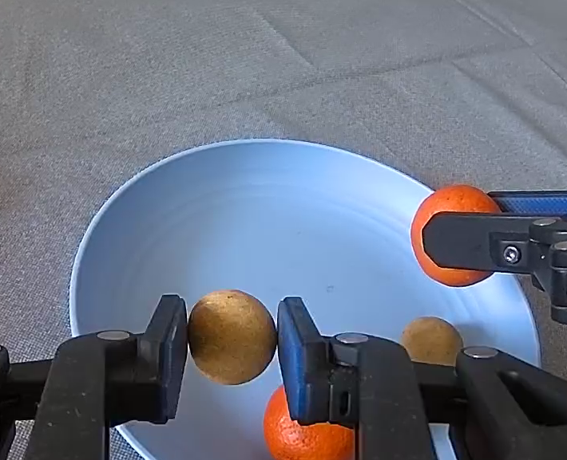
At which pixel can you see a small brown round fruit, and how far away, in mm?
(232, 338), 141 mm

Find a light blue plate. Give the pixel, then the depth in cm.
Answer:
(252, 210), 28.9 cm

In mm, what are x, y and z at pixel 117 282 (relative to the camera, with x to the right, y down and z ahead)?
(-66, 22, 234)

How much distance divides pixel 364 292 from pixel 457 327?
4.8 cm

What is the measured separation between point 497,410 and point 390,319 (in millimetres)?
190

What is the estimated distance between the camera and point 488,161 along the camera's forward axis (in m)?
0.379

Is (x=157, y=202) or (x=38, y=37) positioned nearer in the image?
(x=157, y=202)

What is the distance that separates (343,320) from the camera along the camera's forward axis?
0.857 ft

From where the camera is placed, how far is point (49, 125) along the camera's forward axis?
31.4 centimetres

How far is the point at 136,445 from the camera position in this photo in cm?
17.2

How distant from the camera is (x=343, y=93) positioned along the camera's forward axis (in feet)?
1.309

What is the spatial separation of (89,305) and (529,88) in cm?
41.0

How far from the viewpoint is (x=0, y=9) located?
1.255 ft

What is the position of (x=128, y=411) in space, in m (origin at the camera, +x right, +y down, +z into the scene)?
(-0.026, 0.032, 0.098)

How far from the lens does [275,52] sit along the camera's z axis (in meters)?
0.416

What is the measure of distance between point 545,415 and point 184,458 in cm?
13.9

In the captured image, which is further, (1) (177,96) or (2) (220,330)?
(1) (177,96)

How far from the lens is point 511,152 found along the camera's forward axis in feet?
1.288
